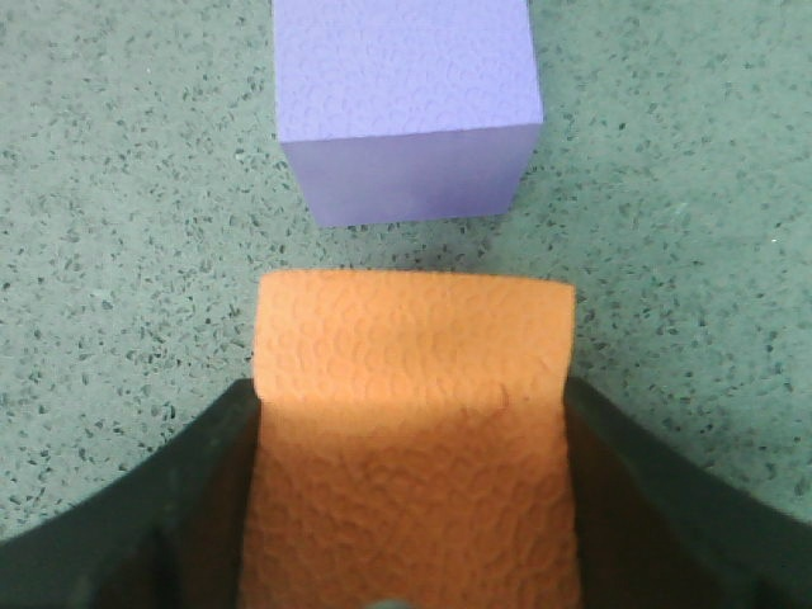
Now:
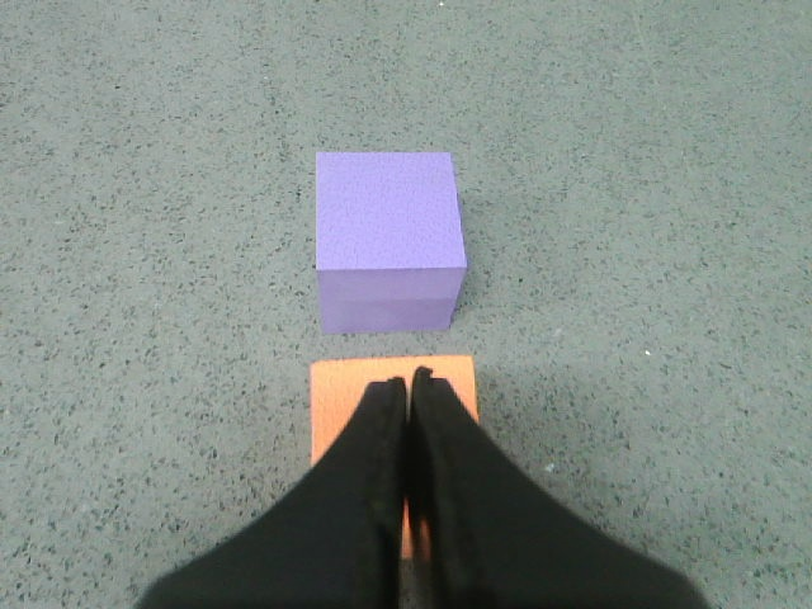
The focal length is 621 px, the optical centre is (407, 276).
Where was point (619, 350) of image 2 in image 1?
[779, 234]
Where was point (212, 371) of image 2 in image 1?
[161, 289]
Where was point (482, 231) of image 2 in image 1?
[560, 47]
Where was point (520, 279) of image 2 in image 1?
[622, 125]
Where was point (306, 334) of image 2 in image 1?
[294, 228]
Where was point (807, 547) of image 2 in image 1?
out of view
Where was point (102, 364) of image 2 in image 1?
[6, 285]
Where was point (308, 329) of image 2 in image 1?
[297, 220]
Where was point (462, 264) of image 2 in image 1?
[535, 118]
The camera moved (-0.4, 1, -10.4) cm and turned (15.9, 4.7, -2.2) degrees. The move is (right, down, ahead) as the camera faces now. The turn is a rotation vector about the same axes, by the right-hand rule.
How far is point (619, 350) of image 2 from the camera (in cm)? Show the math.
In image 1: (779, 234)
Lens distortion: small
With the camera's turn undone = (779, 234) rotated by (-15.9, -4.7, 2.2) degrees = (718, 420)
Parallax in x = 718 - 619 = 99 px
Pixels from centre = 718 - 407 = 311 px
Depth = (focal length * move right - pixels from centre * move ahead) / parallax = (621 * (-0.4) - 311 * (-10.4)) / 99 = (-248.4 - (-3234.4)) / 99 = 2986 / 99 = 30.2 cm
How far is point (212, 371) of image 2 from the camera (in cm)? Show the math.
In image 1: (161, 289)
Lens distortion: small
With the camera's turn undone = (161, 289) rotated by (-15.9, -4.7, 2.2) degrees = (83, 460)
Parallax in x = 83 - 212 = -129 px
Pixels from centre = 83 - 407 = -324 px
Depth = (focal length * move right - pixels from centre * move ahead) / parallax = (621 * (-0.4) - (-324) * (-10.4)) / (-129) = (-248.4 - 3369.6) / (-129) = -3618 / (-129) = 28.0 cm
